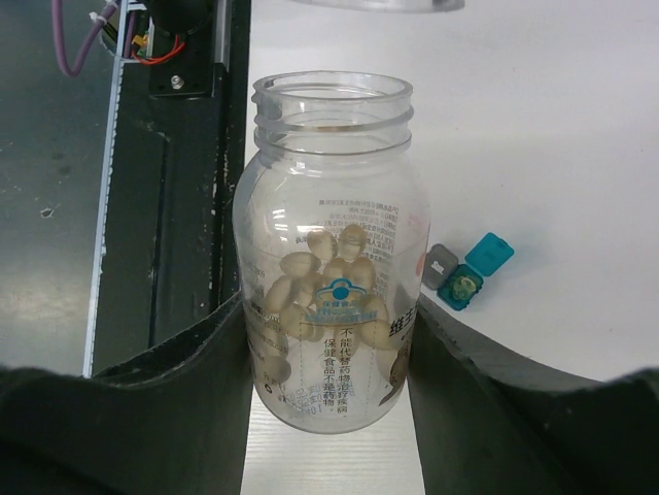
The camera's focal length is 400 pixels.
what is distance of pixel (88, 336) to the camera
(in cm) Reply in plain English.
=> Pixel (88, 336) sits 40.9 centimeters from the camera.
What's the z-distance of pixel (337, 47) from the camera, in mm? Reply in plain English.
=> Seen from the camera, pixel (337, 47) lies at a depth of 451 millimeters.
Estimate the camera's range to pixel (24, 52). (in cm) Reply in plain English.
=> From the viewpoint of this photo, pixel (24, 52) is 47.8 centimeters away.
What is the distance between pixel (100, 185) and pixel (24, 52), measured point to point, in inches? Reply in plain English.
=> Pixel (100, 185) and pixel (24, 52) are 8.1 inches apart.
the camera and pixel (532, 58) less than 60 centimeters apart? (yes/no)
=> yes
